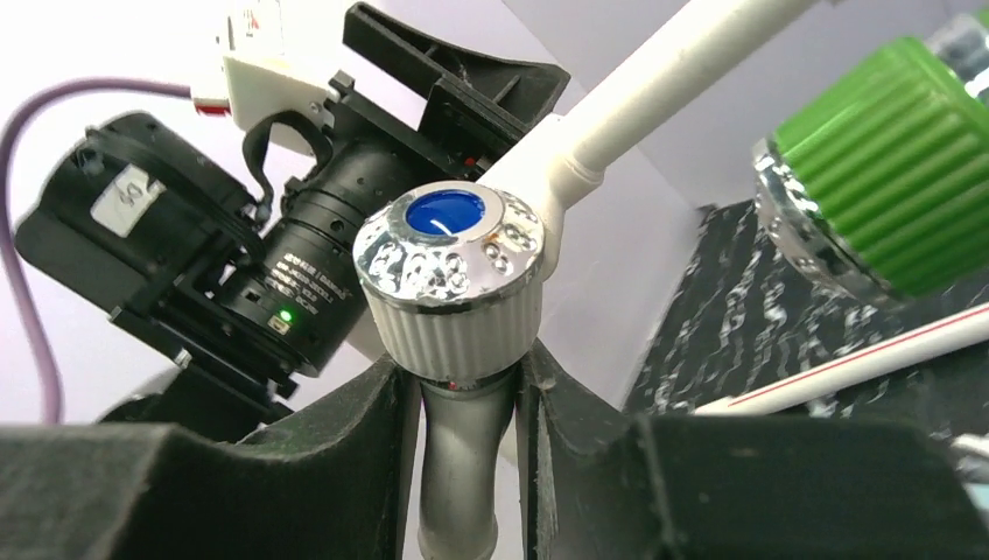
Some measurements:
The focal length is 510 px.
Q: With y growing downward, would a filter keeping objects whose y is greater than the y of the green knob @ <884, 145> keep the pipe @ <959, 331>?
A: yes
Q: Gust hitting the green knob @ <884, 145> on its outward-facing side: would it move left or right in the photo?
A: left
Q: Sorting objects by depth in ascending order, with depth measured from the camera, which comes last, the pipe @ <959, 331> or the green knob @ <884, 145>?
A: the pipe
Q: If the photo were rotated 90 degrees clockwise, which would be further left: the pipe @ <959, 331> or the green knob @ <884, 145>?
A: the pipe
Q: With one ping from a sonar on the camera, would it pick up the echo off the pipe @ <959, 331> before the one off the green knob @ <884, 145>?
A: no
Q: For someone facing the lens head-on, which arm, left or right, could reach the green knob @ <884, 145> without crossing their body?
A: left
